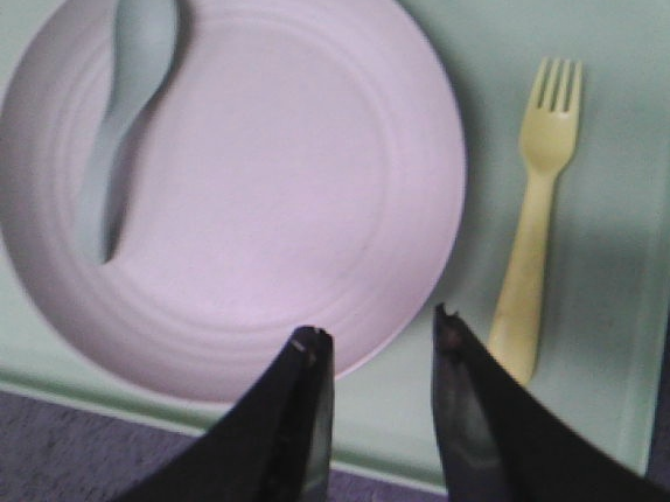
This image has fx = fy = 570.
### To centre the grey-green spoon at pixel (123, 95) in the photo, should the camera be panned left or right?
left

### Suppose a fan blew on the tray at pixel (607, 82) from the side that faces away from the centre of the picture. Which way would it get pushed, right or left?
left

### Suppose a robot drags the tray at pixel (607, 82) a little to the right. Relative to the image, is that toward the centre or away from the centre?
away from the centre

